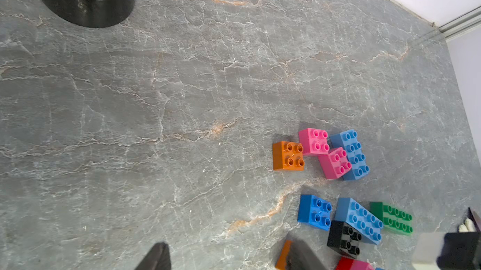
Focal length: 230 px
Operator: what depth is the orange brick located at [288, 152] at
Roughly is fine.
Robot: roughly 11 in
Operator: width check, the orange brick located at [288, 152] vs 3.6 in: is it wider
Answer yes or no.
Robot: no
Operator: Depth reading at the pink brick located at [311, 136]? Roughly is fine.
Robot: roughly 12 in
